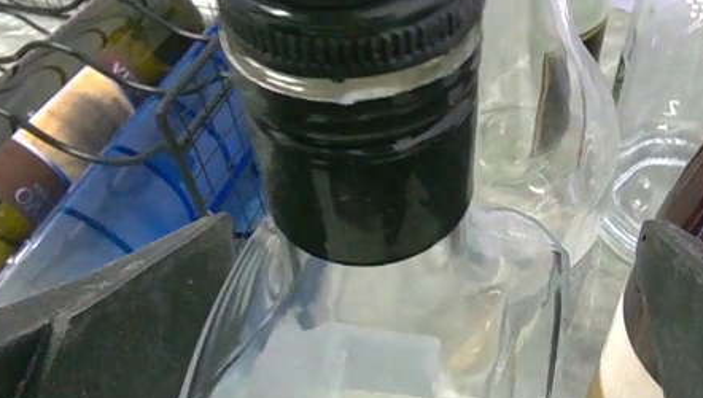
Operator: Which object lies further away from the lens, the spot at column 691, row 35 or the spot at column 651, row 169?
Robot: spot at column 651, row 169
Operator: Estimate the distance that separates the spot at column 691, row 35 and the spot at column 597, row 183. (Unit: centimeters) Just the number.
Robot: 9
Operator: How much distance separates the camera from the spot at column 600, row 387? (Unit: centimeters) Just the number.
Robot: 26
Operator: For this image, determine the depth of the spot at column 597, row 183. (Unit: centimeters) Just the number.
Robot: 24
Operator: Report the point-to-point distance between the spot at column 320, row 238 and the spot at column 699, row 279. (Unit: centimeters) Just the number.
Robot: 6
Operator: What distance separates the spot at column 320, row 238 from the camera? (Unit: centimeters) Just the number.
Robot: 9
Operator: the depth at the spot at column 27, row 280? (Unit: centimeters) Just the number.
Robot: 29
